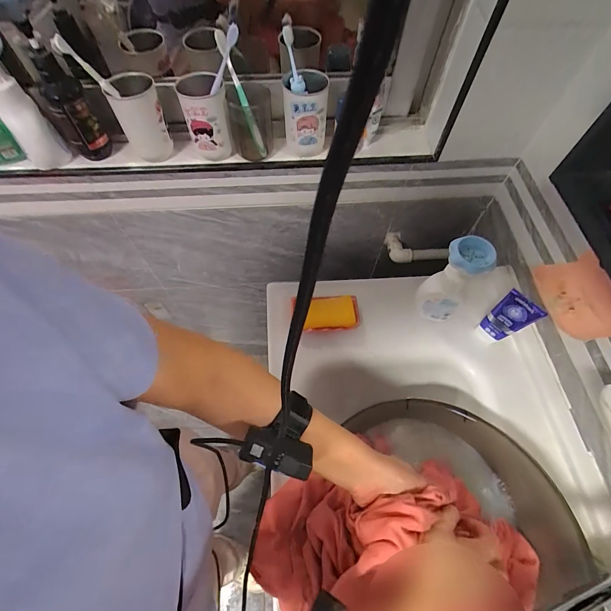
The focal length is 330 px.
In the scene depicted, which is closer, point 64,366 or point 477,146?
point 64,366

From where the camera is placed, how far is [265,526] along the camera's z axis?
1.378 ft

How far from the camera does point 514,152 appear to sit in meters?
0.629

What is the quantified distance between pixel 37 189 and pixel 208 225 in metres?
0.323

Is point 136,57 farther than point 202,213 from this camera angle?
No

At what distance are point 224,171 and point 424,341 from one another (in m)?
0.503

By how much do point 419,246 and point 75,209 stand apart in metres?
0.798

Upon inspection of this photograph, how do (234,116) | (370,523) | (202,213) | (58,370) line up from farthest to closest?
(202,213) → (234,116) → (370,523) → (58,370)

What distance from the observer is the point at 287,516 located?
427 mm

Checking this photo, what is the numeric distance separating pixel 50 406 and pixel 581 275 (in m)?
0.660

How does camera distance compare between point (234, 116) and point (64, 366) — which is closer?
point (64, 366)

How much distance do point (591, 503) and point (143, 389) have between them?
0.650 metres

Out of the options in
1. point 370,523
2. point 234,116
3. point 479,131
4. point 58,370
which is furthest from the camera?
point 479,131

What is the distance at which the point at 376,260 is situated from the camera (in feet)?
2.913

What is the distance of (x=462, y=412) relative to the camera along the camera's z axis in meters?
0.532

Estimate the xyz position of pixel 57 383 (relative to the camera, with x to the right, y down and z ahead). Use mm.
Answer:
(-146, 46, 192)

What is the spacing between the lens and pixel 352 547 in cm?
38.4

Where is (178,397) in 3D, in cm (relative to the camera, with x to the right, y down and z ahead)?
(-12.1, 8.9, 31.2)

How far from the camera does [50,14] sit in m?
0.512

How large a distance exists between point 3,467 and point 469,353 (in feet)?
2.160

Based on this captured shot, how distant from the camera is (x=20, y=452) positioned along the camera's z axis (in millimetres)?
176

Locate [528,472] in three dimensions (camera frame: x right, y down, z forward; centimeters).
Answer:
(32.9, 24.7, 48.2)

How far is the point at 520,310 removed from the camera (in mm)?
535
